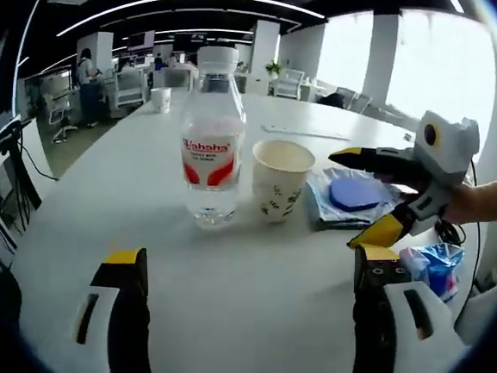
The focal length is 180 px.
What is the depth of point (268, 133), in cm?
46.3
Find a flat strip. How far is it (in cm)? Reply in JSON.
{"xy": [296, 132], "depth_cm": 49.9}
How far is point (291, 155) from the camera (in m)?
0.22
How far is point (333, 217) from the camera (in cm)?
21.0
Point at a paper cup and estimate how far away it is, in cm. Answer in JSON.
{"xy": [281, 179], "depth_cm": 16.9}
